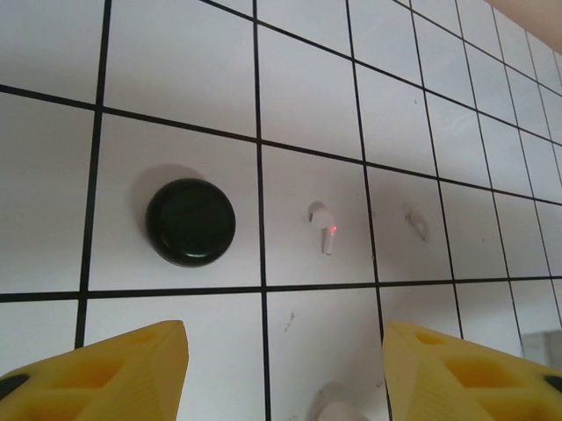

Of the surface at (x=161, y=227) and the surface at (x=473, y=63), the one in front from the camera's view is the surface at (x=161, y=227).
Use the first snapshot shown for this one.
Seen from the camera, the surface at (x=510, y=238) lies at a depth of 0.391 meters.
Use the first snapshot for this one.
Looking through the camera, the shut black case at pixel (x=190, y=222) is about 0.183 meters away.
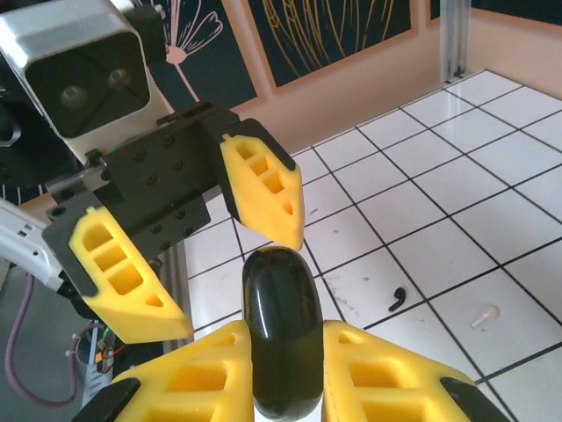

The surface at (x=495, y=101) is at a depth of 0.638 meters.
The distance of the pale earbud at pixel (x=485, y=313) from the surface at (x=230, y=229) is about 0.403 meters.
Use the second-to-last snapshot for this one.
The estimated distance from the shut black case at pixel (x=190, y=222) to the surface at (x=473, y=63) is 0.435 meters.
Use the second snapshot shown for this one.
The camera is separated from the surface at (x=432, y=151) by 0.597 meters.
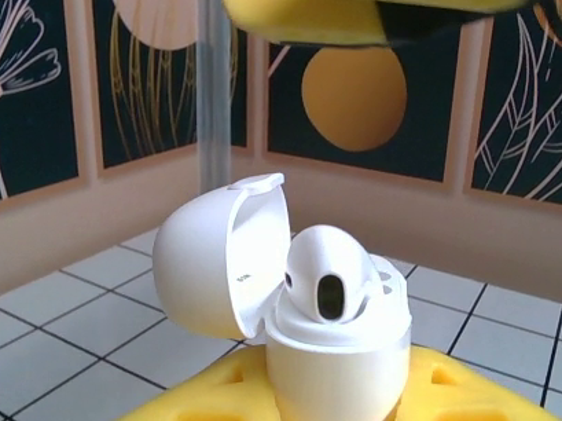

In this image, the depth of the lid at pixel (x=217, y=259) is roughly 0.072 meters.
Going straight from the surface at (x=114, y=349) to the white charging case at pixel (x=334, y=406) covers 0.555 meters.
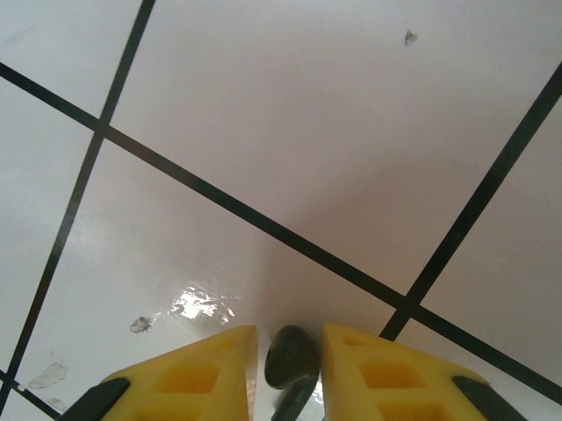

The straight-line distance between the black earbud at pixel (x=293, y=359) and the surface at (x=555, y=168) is 0.074 meters.
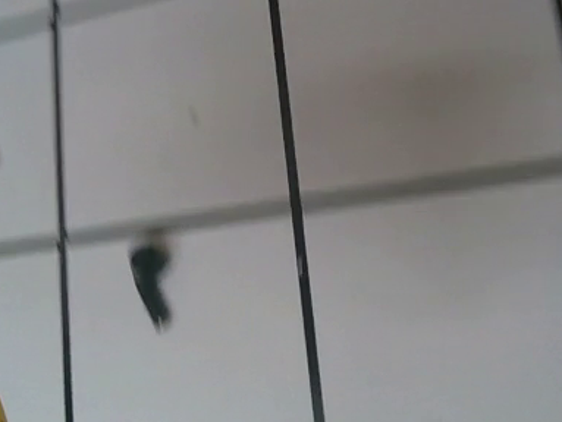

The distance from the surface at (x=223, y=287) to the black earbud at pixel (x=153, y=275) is 0.029 meters.
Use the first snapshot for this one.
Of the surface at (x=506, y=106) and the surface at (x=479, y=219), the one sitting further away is the surface at (x=506, y=106).
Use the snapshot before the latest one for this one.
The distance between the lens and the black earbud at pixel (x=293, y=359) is 0.084 meters.
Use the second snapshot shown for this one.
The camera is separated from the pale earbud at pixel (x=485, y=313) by 0.385 meters.
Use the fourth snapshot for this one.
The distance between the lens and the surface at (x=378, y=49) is 0.082 meters.
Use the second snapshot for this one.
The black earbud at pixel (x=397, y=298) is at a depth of 0.427 meters.
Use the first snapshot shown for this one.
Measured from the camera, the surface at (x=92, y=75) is 0.192 meters away.
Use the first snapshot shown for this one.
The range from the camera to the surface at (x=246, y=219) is 0.222 meters.
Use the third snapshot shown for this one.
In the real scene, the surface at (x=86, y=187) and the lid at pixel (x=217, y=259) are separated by 0.754 meters, point to point.
